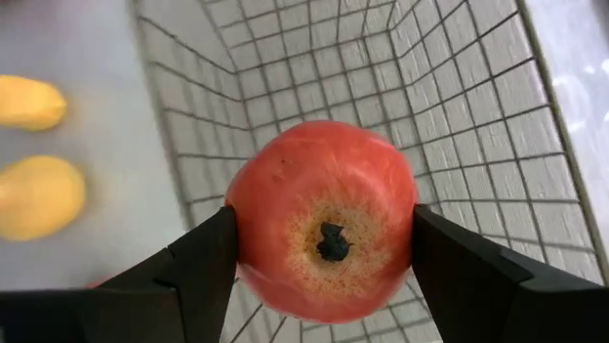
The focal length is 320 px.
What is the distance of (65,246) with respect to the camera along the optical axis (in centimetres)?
30.4

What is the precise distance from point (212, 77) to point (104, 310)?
0.289 meters

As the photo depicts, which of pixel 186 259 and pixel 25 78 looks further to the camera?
pixel 25 78

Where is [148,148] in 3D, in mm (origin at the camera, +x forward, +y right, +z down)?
(302, -150, -23)

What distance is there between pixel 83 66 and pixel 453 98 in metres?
0.357

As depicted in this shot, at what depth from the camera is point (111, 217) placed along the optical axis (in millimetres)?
303

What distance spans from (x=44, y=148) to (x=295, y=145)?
0.329 m

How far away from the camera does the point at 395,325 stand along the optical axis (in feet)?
0.955

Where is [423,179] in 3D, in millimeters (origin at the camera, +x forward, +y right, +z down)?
(294, 110, 7)

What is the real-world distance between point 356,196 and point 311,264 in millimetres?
24

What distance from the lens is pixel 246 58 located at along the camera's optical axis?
0.300 meters

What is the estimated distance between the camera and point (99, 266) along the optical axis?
0.303 meters

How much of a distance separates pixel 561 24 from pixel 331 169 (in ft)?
1.093

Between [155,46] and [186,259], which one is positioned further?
[155,46]

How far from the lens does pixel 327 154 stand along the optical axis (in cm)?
9.2

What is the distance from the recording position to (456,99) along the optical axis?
0.963 ft

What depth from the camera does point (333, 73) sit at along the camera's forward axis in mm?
297

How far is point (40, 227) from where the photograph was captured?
0.252 m

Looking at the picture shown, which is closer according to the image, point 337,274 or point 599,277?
point 337,274

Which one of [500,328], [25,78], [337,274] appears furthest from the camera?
[25,78]

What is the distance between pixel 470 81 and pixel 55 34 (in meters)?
0.404

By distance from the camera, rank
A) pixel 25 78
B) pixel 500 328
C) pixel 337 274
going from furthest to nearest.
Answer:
pixel 25 78 > pixel 337 274 > pixel 500 328

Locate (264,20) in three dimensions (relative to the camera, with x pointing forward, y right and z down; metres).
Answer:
(0.300, -0.038, -0.144)
